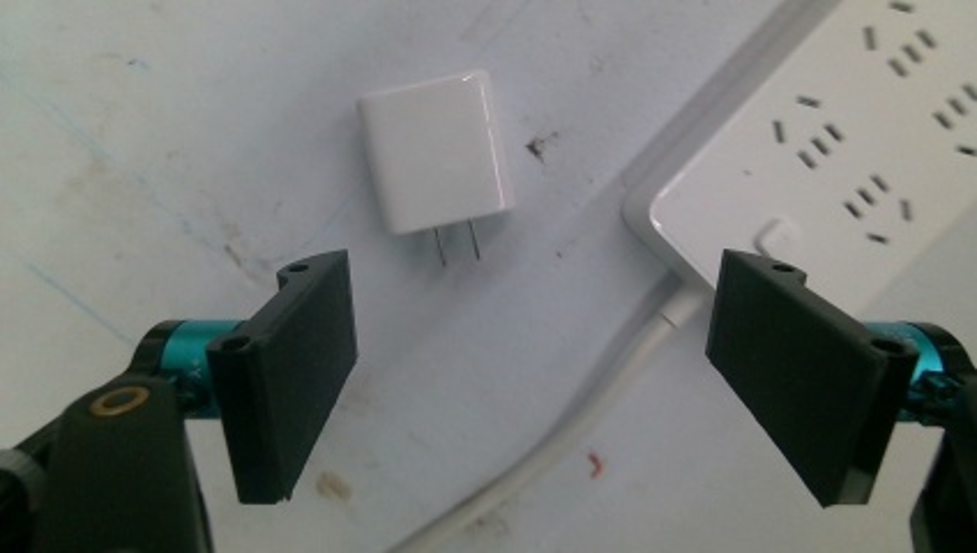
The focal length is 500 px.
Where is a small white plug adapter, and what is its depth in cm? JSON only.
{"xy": [434, 148], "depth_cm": 16.5}
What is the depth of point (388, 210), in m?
0.168
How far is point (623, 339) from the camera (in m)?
0.207
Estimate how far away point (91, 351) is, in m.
0.199
